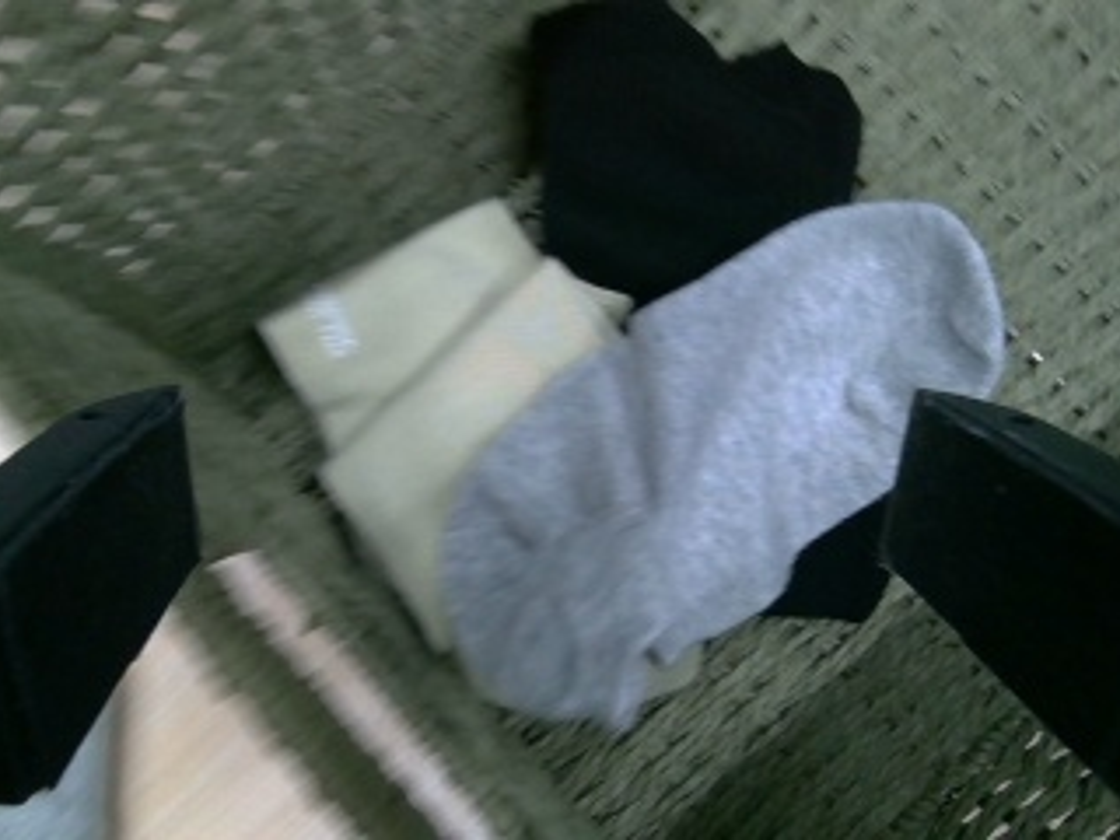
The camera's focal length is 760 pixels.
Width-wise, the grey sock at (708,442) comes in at 7 cm.
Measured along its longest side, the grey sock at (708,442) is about 15 cm.
